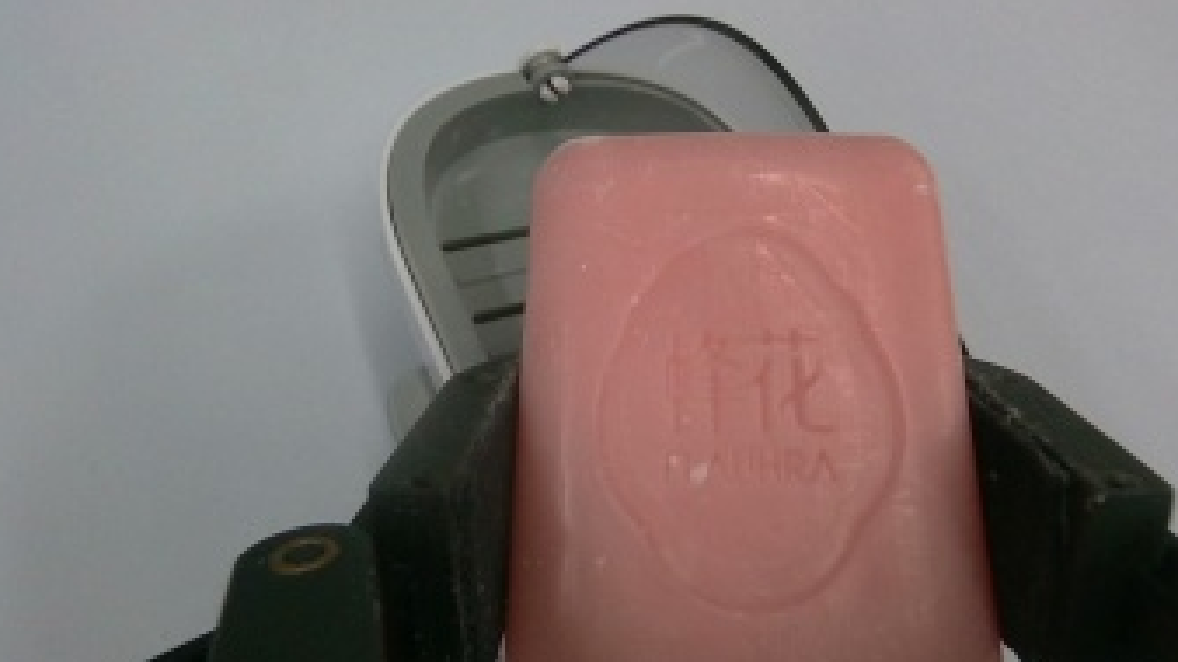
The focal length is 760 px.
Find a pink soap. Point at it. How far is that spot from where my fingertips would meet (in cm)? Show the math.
Where the fingertips would meet: at (731, 419), depth ~ 11.2 cm
Pink soap: at (758, 649), depth ~ 6.8 cm
Forward = object depth - fingertip depth = 6.8 - 11.2 = -4.4 cm
Right of the fingertips ~ -0.1 cm
Down from the fingertips ~ 1.8 cm
Distance = sqrt(forward**2 + right**2 + down**2) = sqrt((-4.4)**2 + (-0.1)**2 + 1.8**2) = 4.8 cm
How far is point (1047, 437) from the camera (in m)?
0.071
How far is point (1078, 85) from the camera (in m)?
0.242
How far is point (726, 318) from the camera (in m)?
0.075
